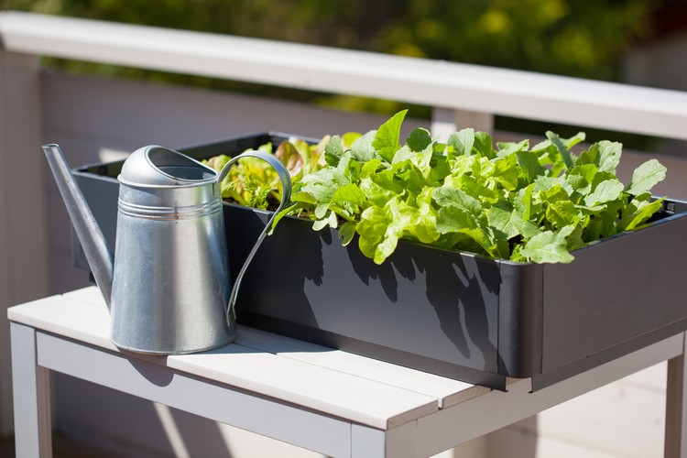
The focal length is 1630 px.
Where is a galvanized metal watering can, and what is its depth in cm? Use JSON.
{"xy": [164, 251], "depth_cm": 199.5}
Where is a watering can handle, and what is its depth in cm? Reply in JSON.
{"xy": [265, 232], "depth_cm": 200.2}
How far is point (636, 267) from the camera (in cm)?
196.0
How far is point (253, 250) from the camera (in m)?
2.012
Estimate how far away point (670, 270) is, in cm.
201.3
